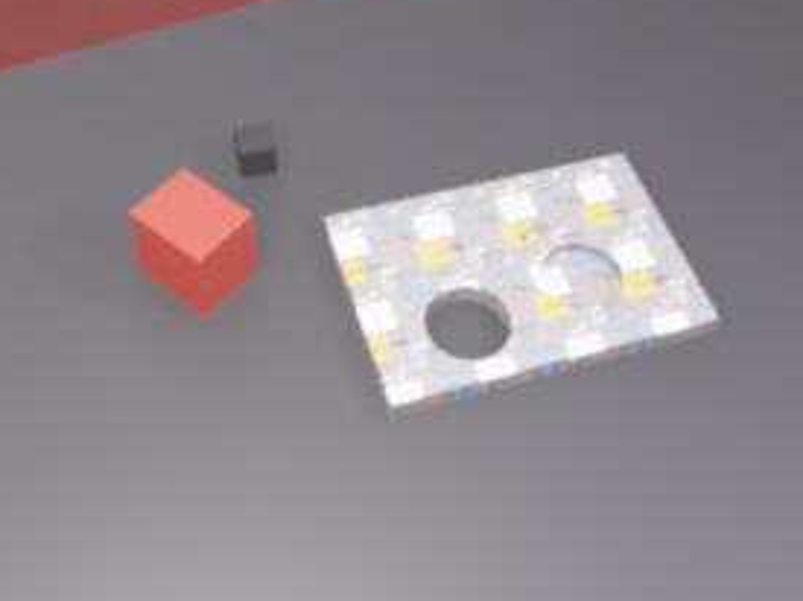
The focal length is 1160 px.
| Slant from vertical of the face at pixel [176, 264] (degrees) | 1 |
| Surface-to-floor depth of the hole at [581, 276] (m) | 0.007 |
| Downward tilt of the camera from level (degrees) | 55 |
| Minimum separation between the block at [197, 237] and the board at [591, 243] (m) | 0.045 |
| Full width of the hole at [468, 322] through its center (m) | 0.049 |
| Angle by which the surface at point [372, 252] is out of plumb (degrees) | 90 |
